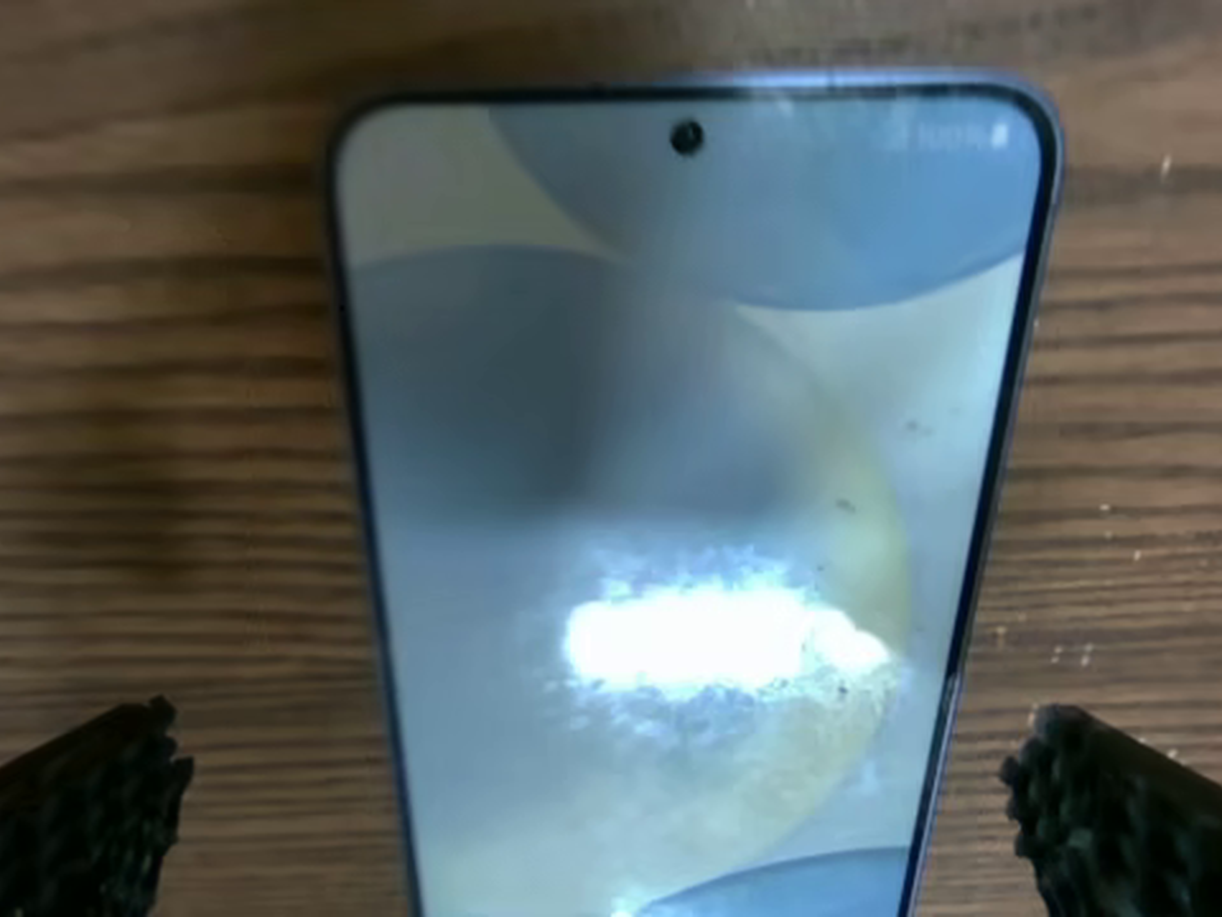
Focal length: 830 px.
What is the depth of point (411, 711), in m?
0.12
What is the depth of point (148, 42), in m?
0.09
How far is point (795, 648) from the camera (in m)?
0.11
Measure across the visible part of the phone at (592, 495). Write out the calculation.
Physical size ≈ 7.8 cm
Endpoints: (360, 495), (994, 495)
Apparent size = 994 − 360 = 634 px
